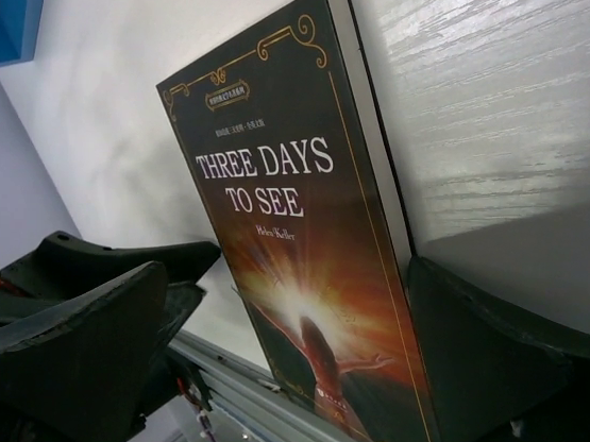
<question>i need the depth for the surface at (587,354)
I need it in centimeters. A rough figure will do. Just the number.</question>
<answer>6</answer>
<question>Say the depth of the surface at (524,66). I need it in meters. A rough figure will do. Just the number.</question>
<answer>0.10</answer>
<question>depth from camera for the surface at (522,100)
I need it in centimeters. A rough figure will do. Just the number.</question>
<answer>10</answer>
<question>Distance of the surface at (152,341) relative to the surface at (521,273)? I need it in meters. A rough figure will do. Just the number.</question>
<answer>0.11</answer>
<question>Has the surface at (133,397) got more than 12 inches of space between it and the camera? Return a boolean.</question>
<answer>false</answer>
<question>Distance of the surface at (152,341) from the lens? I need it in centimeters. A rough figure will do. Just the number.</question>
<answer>13</answer>
